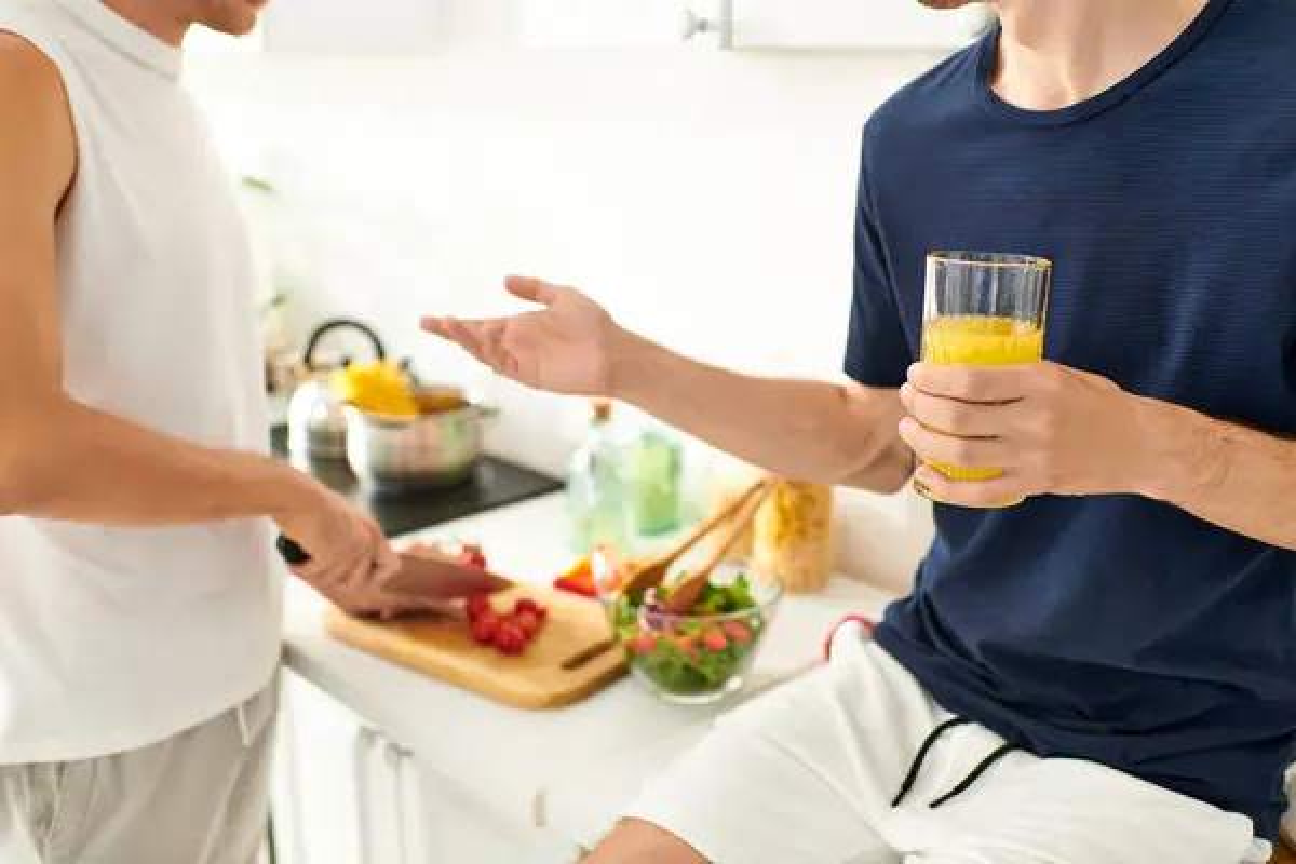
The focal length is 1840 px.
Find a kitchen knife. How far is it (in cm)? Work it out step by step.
Position in the image: (422, 575)
Edge pixels: (279, 554), (508, 586)
Apparent size = sqrt((508 - 279)^2 + (586 - 554)^2) = 231 px
Actual size: about 24.0 cm
Depth = focal length * actual size / apparent size = 1840 * 24.0 / 231 = 191.2 cm
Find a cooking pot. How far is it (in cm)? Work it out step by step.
Position in the image: (417, 441)
Edge pixels: (346, 459), (497, 413)
Apparent size = sqrt((497 - 346)^2 + (459 - 413)^2) = 158 px
Actual size: about 19.9 cm
Depth = focal length * actual size / apparent size = 1840 * 19.9 / 158 = 231.7 cm
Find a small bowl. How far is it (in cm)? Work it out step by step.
Position in the image: (694, 642)
Edge pixels: (627, 655), (767, 627)
Apparent size = sqrt((767 - 627)^2 + (655 - 627)^2) = 143 px
Actual size: about 13.7 cm
Depth = focal length * actual size / apparent size = 1840 * 13.7 / 143 = 176.3 cm
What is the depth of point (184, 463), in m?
1.578
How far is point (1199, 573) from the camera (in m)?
1.508
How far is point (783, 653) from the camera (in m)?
1.908
